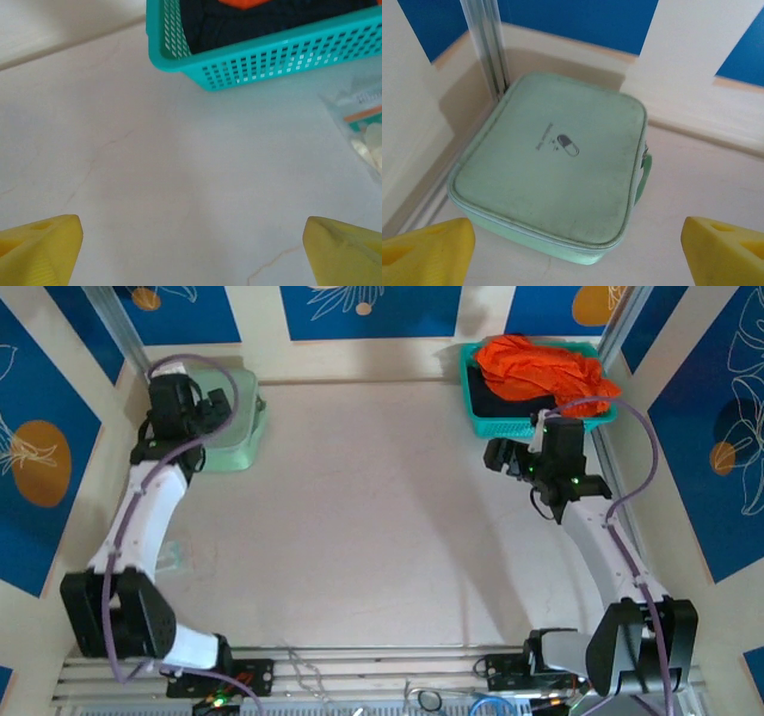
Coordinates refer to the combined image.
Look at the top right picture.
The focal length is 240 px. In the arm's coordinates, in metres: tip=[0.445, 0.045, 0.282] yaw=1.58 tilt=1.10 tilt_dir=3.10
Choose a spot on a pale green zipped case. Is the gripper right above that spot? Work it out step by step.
Pale green zipped case: at (555, 161)
Going straight down, the gripper lands at: (560, 283)
Gap right in the image ~ -0.010 m
Gap up in the image ~ 0.139 m
Image right, in the arm's axes = (cos(yaw), sin(yaw)) = (cos(1.58), sin(1.58)) = (-0.009, 1.000)
Image up, in the arm's axes = (-sin(yaw), cos(yaw)) = (-1.000, -0.009)
Move = gap right * image right + gap up * image up = -0.010 * (-0.009, 1.000) + 0.139 * (-1.000, -0.009) = (-0.139, -0.011) m
Goal = tip + move = (0.445, 0.045) + (-0.139, -0.011) = (0.306, 0.034) m
Distance to move = sqrt((-0.139)**2 + (-0.011)**2) = 0.139 m
Lined up (within 0.02 m)? 0.139 >= 0.02, so no
